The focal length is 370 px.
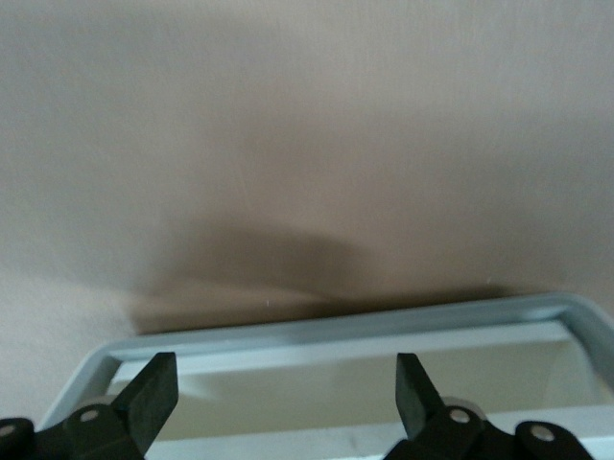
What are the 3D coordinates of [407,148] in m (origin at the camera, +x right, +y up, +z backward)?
(0.044, 0.039, -0.167)

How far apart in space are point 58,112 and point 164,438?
17.8 cm

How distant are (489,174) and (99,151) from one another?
0.183 meters

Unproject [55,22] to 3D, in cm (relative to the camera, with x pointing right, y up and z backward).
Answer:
(-10.2, 8.4, -14.7)

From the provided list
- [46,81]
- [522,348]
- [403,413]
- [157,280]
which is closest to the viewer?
[403,413]

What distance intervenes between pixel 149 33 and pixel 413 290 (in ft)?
0.577

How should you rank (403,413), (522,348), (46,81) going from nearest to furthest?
(403,413) < (46,81) < (522,348)

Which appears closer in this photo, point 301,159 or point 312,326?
point 301,159

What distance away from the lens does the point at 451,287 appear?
20.5 centimetres

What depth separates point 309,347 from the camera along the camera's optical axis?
203 mm

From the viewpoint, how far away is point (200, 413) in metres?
0.205

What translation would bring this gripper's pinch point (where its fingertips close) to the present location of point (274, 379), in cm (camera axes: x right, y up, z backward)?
(-0.9, -1.6, -3.5)

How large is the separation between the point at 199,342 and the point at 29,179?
0.394ft

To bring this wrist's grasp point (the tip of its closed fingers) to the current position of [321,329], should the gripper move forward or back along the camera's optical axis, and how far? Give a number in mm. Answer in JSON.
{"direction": "forward", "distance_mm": 42}

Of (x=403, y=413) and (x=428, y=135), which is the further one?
(x=428, y=135)

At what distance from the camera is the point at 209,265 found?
20.3 cm

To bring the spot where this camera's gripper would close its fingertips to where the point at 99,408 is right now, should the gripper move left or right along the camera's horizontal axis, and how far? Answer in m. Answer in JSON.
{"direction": "left", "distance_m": 0.052}

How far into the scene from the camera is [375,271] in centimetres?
20.1

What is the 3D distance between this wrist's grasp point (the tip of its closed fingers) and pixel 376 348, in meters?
0.057

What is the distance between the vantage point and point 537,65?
149 millimetres

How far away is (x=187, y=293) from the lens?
0.213 metres

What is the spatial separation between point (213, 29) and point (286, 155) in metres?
0.058

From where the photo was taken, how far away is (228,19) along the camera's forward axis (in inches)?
5.69

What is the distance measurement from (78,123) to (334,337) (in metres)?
0.164

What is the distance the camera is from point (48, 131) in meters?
0.169

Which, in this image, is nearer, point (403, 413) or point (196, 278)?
point (403, 413)

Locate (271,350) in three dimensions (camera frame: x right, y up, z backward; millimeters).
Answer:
(-22, -64, -205)
